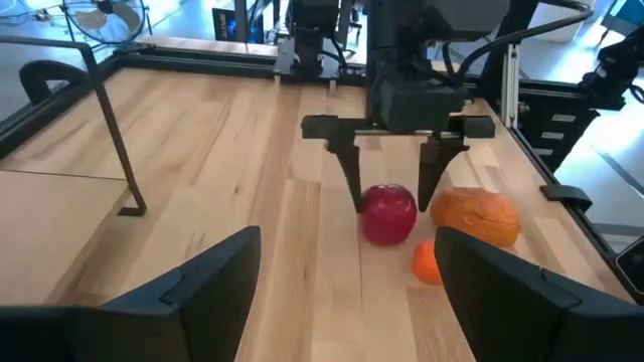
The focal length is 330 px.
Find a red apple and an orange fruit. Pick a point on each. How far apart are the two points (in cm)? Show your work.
Red apple: pixel (387, 216), depth ~ 33.2 cm
Orange fruit: pixel (426, 272), depth ~ 31.5 cm
Offset in the image plane ~ 6.2 cm
Depth offset = 33.2 - 31.5 = 1.7 cm
Straight-line distance = sqrt(offset in the image plane**2 + depth offset**2) = sqrt(6.2**2 + 1.7**2) = 6.4 cm
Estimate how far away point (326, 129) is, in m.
0.298
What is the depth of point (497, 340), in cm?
7.5
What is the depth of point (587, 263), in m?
0.363
